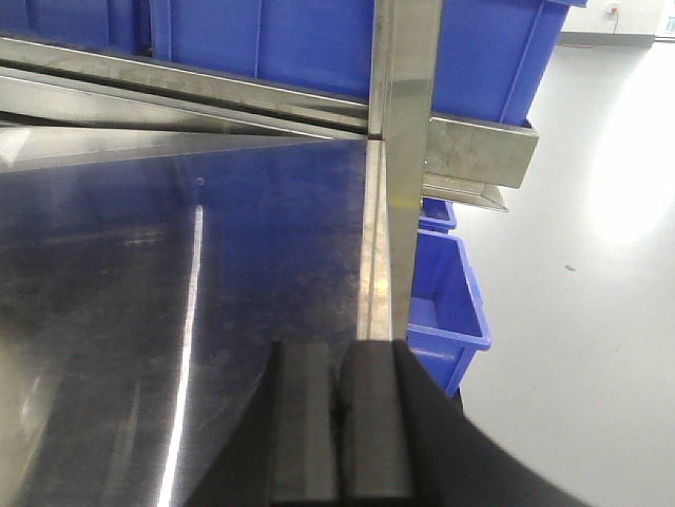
**does the blue crate near (443, 306) exceed 310 centimetres in distance from the camera**
No

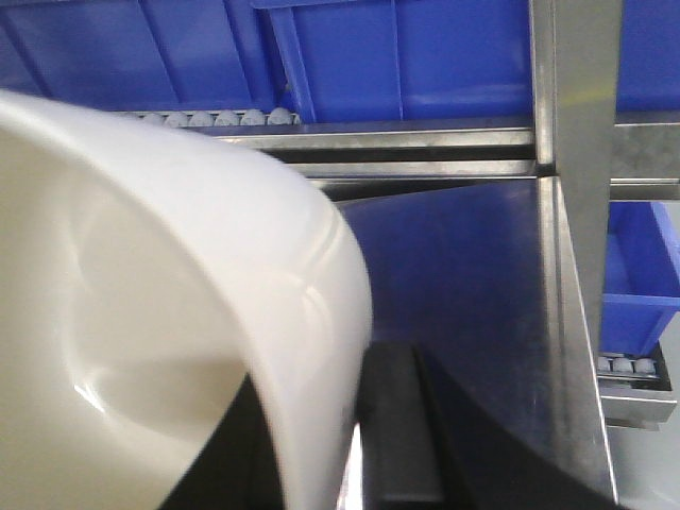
**does the roller shelf near (372, 137) exceed 40 centimetres in distance from the camera**
Yes

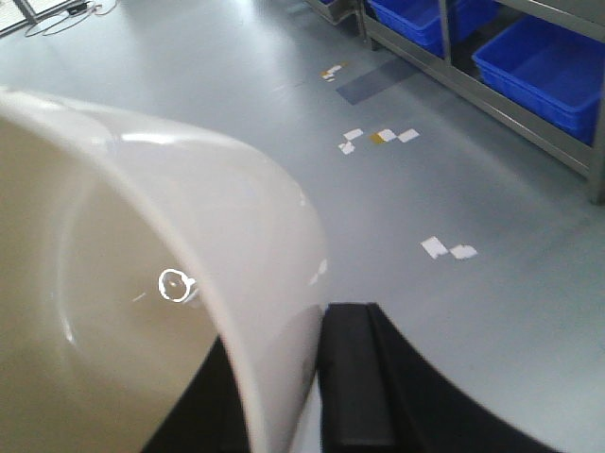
**does the white bin near (217, 207) exceed 5 centimetres in distance from the camera**
Yes

